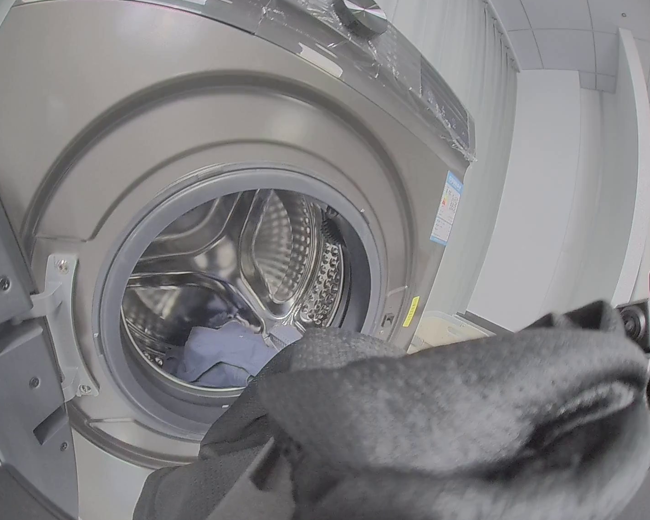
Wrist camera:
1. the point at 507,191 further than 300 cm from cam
No.
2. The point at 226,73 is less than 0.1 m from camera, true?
No.
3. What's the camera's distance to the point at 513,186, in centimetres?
Its depth is about 195.9 cm.
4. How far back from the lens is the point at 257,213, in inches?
Around 19.1 in.
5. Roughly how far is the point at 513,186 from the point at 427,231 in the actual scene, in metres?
Best guess: 2.489 m.
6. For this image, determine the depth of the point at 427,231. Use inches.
It's about 13.1 in away.
